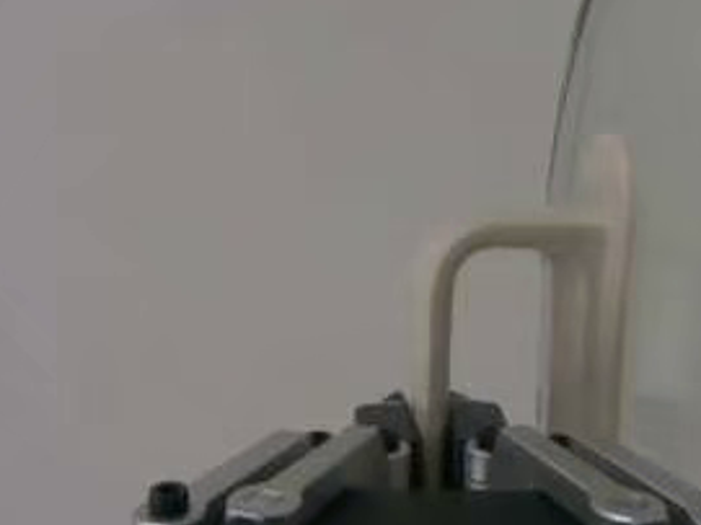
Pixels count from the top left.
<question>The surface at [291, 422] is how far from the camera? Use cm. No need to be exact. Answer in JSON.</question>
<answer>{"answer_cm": 59}</answer>
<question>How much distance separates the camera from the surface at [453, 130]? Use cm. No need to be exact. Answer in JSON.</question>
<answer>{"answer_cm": 53}</answer>
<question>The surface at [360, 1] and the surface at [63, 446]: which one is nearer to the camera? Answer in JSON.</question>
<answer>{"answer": "surface at [360, 1]"}</answer>
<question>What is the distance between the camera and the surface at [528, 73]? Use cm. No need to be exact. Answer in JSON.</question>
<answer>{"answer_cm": 52}</answer>
